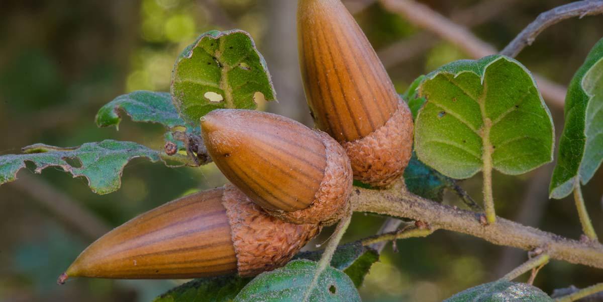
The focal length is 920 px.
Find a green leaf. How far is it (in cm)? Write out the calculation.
Position in the image: (482, 119)
Endpoints: (418, 115), (552, 124)
Span in the image = √((552 - 418)² + (124 - 115)²) = 134 px
True span ≈ 1.9 cm
Depth = focal length · true span / span in the image = 920 · 1.9 / 134 = 13.0 cm
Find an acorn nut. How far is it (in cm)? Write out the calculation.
Position in the image: (194, 240)
Endpoints: (60, 277), (317, 226)
Span in the image = √((317 - 60)² + (277 - 226)²) = 262 px
True span ≈ 3.5 cm
Depth = focal length · true span / span in the image = 920 · 3.5 / 262 = 12.3 cm
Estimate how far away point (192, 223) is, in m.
0.123
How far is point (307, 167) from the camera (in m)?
0.117
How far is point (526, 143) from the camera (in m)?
0.134
